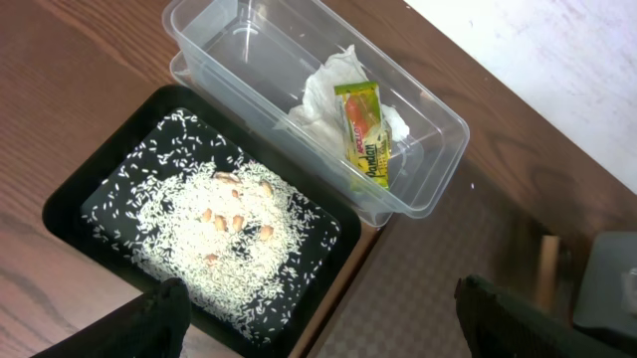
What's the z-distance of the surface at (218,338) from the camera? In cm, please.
Approx. 33.4 cm
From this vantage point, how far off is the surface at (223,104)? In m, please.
Approx. 0.377 m
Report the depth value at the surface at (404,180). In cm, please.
Approx. 42.5 cm
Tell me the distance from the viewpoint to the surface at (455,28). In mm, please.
Approx. 508 mm
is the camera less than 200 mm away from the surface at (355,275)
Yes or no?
No
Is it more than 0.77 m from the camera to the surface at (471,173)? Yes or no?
No
